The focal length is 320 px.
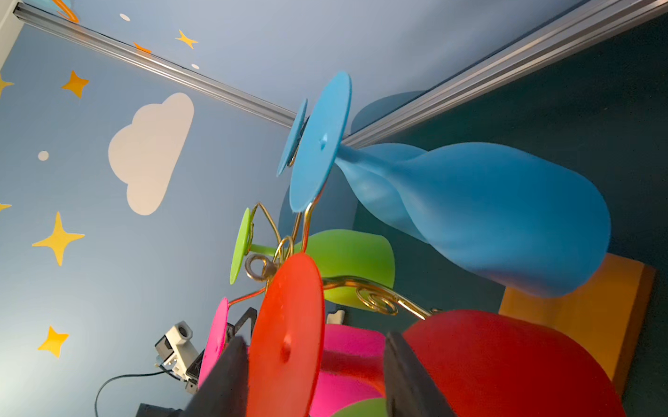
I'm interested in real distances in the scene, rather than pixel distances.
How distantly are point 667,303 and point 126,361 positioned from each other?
3.118 feet

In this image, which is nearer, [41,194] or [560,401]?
[560,401]

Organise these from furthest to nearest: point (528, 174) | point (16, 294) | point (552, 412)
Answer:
point (16, 294)
point (528, 174)
point (552, 412)

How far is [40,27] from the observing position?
26.44 inches

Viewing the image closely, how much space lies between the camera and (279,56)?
633 millimetres

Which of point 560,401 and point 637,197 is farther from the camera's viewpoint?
point 637,197

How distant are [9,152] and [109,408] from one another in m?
0.61

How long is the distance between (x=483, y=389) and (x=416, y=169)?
0.11 m

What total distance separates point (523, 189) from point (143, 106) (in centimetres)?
88.5

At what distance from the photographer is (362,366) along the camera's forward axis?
0.15m

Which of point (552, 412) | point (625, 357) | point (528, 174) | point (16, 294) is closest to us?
point (552, 412)

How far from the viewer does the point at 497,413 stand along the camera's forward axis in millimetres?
148

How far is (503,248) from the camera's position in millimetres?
206

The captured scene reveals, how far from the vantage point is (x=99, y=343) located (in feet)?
2.44

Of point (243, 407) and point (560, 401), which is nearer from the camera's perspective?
point (243, 407)

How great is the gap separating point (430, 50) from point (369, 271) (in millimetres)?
365

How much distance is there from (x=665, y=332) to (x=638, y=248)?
68 millimetres

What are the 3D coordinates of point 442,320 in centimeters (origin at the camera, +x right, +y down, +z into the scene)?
(5.7, 5.5, 18.4)

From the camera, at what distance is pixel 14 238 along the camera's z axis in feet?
2.21

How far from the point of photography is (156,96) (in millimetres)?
793

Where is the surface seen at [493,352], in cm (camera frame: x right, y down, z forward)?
(7.4, 6.2, 16.4)

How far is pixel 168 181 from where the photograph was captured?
804mm

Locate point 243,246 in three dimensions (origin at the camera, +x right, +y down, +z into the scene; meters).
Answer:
(-0.091, 0.033, 0.311)
